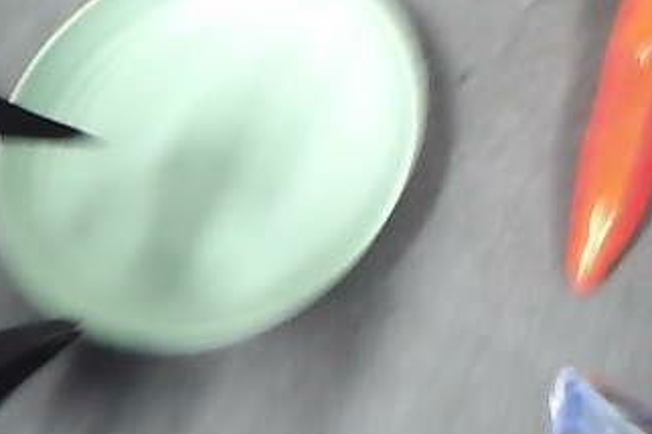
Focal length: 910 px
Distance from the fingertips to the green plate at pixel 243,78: 317mm.
